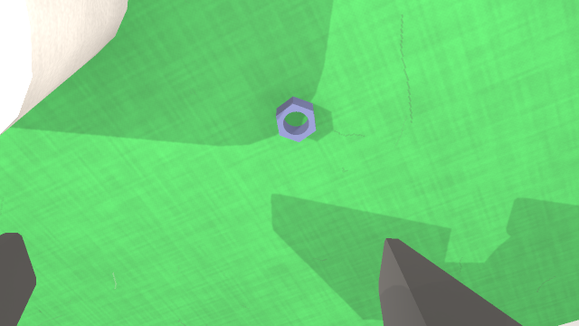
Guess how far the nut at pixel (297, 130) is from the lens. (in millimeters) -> ~163 mm
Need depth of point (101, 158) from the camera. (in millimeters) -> ~173 mm
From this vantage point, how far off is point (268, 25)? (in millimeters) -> ~148 mm
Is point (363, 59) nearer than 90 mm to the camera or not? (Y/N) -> N
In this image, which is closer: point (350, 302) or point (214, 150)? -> point (214, 150)
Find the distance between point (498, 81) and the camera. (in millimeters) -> ~156 mm
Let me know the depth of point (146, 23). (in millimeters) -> ~147 mm
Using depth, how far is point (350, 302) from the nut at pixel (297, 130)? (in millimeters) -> ~93 mm
